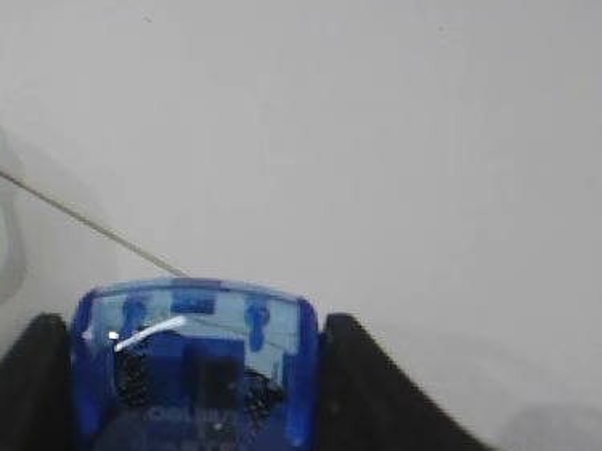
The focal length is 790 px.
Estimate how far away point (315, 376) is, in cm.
10.7
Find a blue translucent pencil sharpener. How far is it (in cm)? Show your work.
Position in the image: (195, 371)
Edge pixels: (76, 414), (313, 414)
Size in pixels = 313 - 76 = 237 px
True size: about 3.3 cm
Distance from the camera = focal length * true size / size in pixels = 790 * 3.3 / 237 = 11.0 cm
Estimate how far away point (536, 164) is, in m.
0.432
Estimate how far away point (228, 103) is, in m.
0.442
